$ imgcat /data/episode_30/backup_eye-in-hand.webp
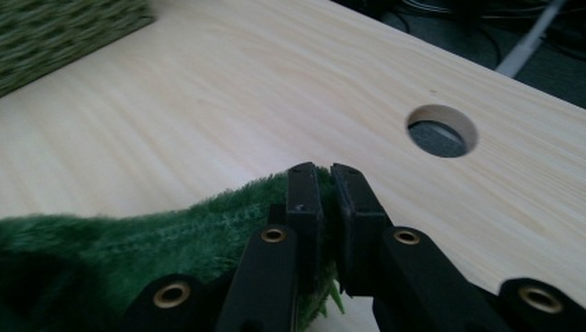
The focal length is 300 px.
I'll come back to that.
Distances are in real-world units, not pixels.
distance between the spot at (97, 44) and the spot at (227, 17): 12.6 centimeters.
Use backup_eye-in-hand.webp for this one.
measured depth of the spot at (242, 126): 22.6 centimeters.
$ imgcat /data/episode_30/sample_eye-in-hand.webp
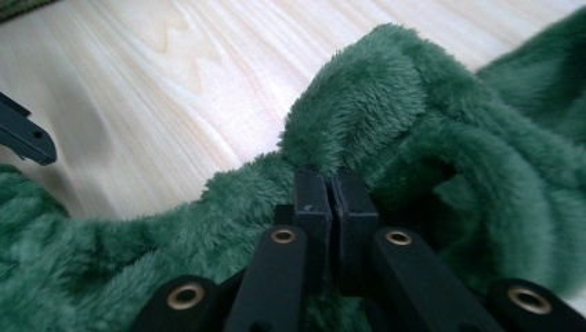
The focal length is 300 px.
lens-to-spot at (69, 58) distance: 18.7 centimeters.
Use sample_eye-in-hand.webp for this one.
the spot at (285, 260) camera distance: 6.2 centimeters.
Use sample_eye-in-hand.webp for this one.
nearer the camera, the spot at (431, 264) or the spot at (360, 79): The spot at (431, 264).
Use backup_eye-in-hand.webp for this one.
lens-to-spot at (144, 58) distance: 27.7 centimeters.
